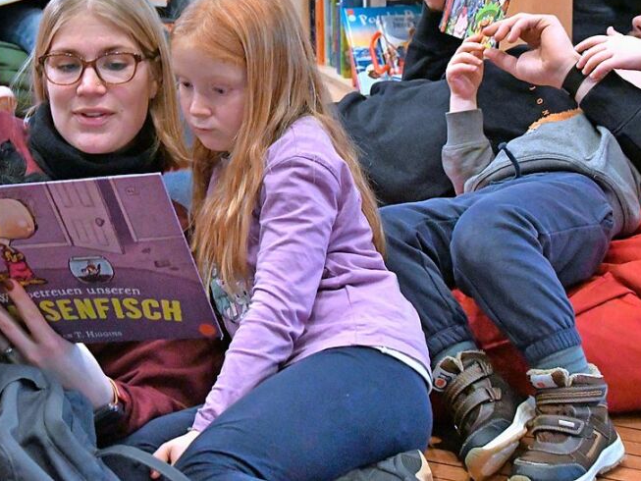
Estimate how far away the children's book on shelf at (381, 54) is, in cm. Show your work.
Edges: (369, 7), (368, 93)
Real span ≈ 23.2 cm
Apparent span = √((369 - 368)² + (93 - 7)²) = 86 px
Focal length ≈ 1270 px
Depth = focal length × real span / apparent span = 1270 × 23.2 / 86 = 342.6 cm
